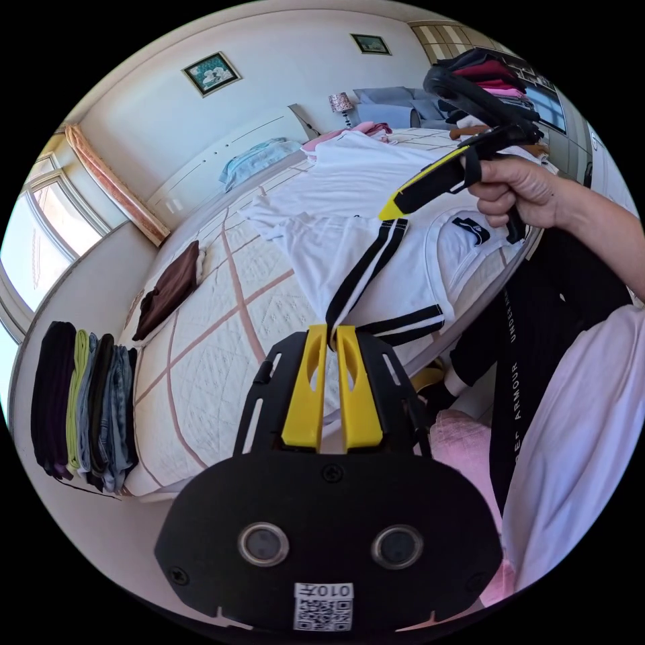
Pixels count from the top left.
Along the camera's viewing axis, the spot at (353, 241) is 0.257 m out.
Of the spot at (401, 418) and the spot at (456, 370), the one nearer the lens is the spot at (401, 418).
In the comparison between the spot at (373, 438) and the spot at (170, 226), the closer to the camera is the spot at (373, 438).
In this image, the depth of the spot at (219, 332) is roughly 0.280 m.
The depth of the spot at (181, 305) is 0.424 m.
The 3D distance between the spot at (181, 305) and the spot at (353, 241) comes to 0.467 m.
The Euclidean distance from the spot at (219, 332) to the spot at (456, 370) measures 0.616 m.
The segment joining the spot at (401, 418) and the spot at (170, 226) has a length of 2.840 m.
